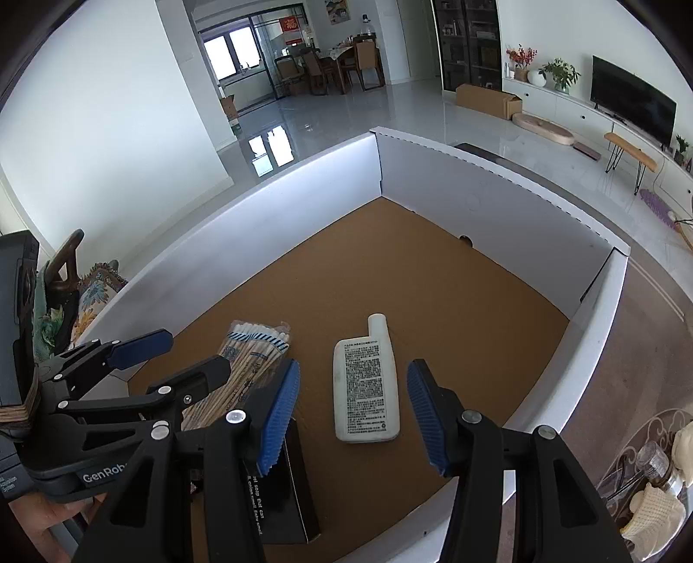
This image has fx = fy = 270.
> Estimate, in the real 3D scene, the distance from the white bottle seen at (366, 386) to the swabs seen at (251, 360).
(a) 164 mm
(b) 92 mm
b
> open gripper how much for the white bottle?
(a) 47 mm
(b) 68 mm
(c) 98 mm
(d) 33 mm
a
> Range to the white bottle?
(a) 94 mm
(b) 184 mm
b
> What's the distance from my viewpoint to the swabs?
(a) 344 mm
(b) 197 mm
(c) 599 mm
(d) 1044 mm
b
